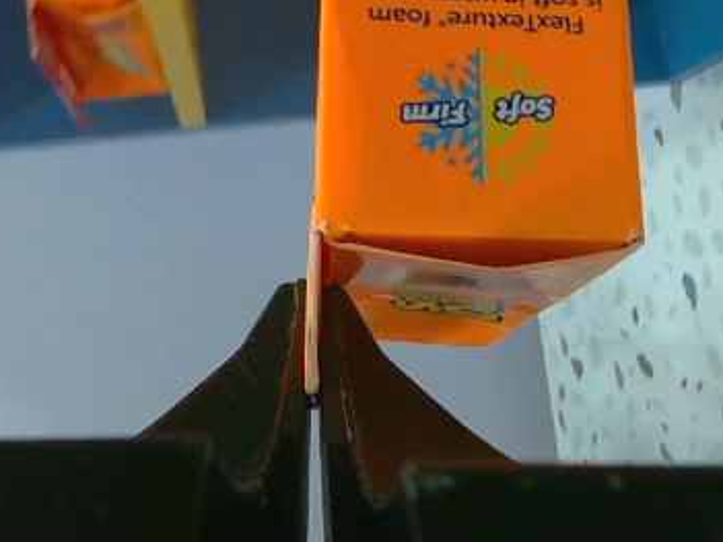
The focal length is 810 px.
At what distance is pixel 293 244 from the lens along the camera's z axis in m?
0.732

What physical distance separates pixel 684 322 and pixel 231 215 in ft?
1.298

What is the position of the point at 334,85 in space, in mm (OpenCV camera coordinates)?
(-4, -25, 108)

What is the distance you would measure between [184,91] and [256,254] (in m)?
0.398

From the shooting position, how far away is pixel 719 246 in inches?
17.42

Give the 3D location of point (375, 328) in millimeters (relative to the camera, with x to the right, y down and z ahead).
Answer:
(3, 11, 165)

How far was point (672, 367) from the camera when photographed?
0.510m

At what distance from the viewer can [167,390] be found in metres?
0.717

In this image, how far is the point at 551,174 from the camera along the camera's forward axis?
0.106m

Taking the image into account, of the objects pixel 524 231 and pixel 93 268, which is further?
pixel 93 268

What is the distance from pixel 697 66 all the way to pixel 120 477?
0.443 metres

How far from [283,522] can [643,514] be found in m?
0.025

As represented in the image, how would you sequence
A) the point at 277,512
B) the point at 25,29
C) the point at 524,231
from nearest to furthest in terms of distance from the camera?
the point at 277,512 → the point at 524,231 → the point at 25,29

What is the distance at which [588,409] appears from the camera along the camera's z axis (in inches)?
25.54

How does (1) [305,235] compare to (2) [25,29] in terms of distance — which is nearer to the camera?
(2) [25,29]

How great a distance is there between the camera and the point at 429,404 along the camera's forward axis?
92mm

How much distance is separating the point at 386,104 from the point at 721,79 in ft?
1.206

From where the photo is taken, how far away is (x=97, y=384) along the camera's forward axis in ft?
2.325

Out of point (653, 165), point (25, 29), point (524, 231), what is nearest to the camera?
point (524, 231)

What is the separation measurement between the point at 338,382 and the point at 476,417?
67.3cm

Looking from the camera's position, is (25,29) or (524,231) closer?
(524,231)

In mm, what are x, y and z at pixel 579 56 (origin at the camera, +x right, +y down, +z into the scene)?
(29, -29, 109)

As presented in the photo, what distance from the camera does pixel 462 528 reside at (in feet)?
0.107
